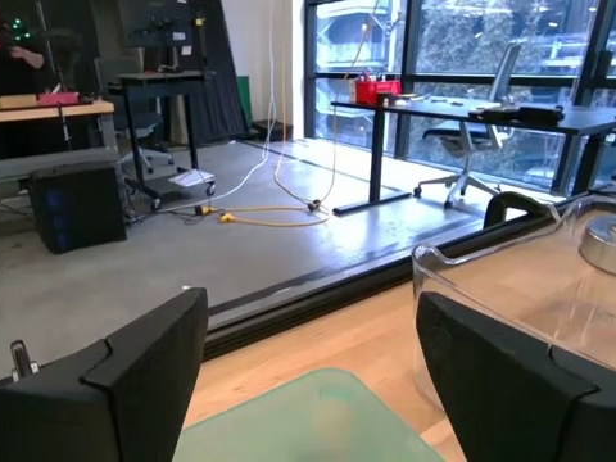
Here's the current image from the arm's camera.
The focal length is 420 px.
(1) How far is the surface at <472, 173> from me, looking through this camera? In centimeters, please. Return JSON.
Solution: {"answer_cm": 370.0}
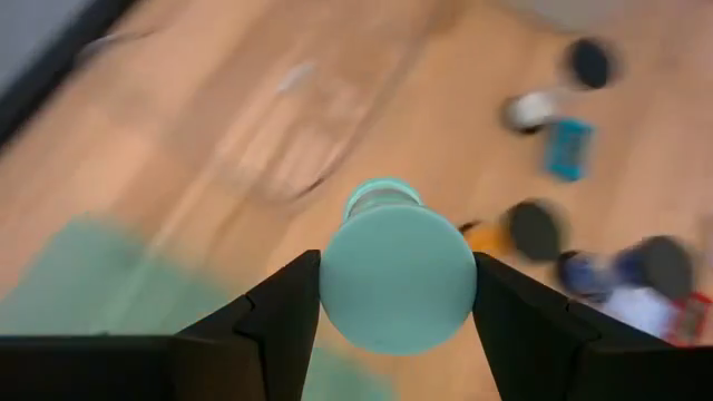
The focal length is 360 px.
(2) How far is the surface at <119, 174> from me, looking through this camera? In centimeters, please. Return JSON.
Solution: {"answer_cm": 31.0}
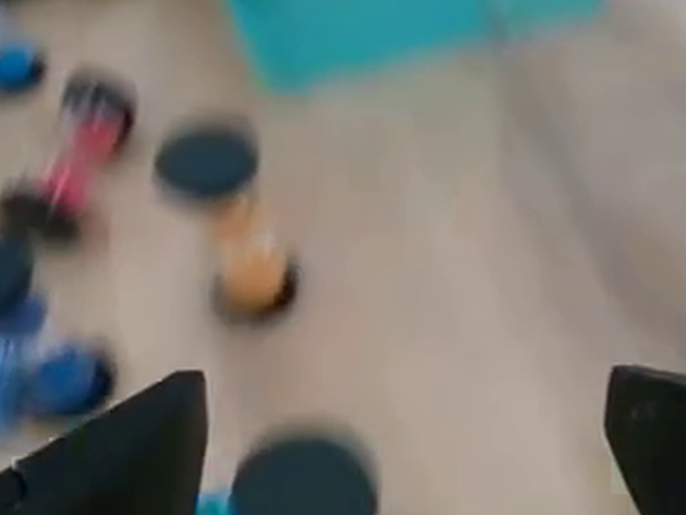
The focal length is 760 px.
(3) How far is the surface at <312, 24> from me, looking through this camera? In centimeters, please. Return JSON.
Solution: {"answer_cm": 46.1}
